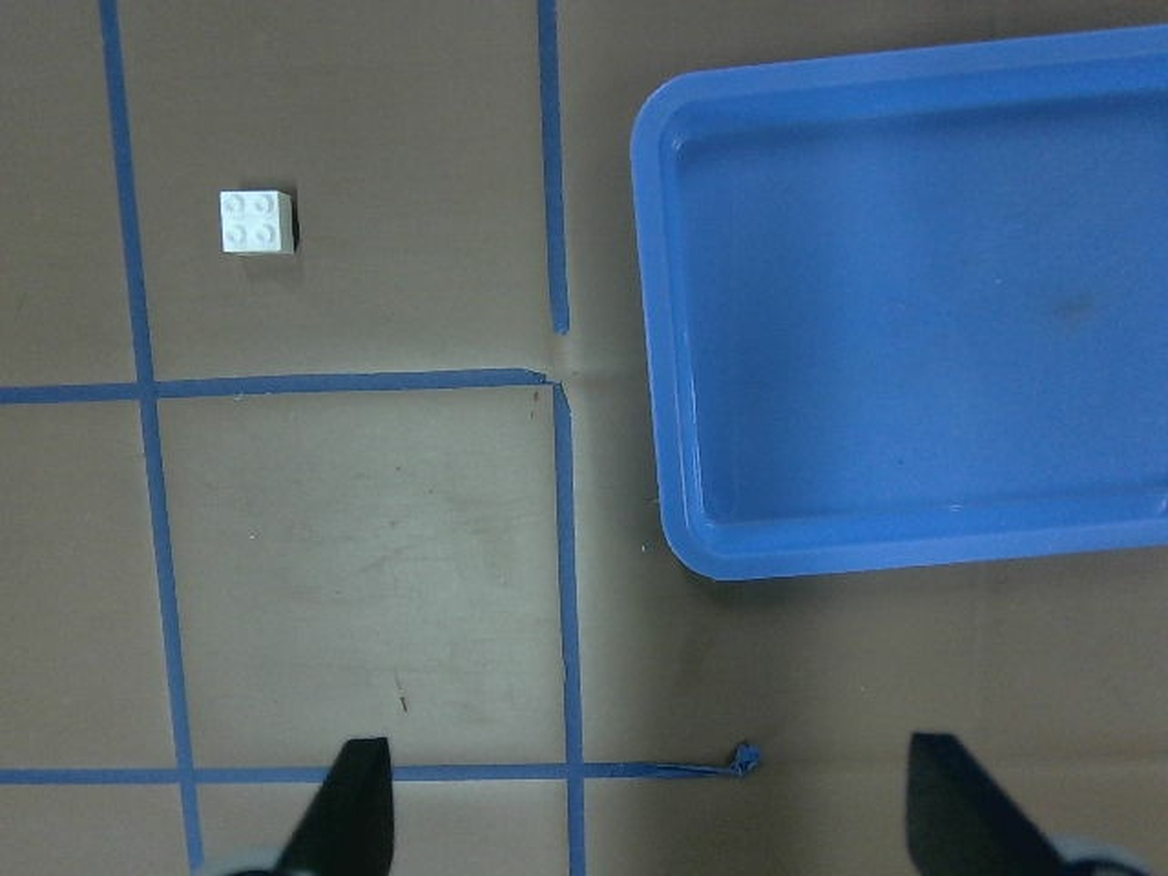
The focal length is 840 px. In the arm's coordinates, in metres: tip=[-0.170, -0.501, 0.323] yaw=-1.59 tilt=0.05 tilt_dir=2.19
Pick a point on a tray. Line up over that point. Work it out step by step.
Tray: at (906, 247)
Spot straight below the gripper: (633, 464)
Gap right in the image ≈ 0.150 m
Gap up in the image ≈ 0.119 m
Image right, in the arm's axes = (cos(yaw), sin(yaw)) = (cos(-1.59), sin(-1.59)) = (-0.019, -1.000)
Image up, in the arm's axes = (-sin(yaw), cos(yaw)) = (1.000, -0.019)
Move = gap right * image right + gap up * image up = 0.150 * (-0.019, -1.000) + 0.119 * (1.000, -0.019) = (0.116, -0.152) m
Goal = tip + move = (-0.170, -0.501) + (0.116, -0.152) = (-0.054, -0.653) m
Length of the move = sqrt(0.116^2 + (-0.152)^2) = 0.191 m
Lined up before moving (within 0.02 m)? 0.191 >= 0.02, so no
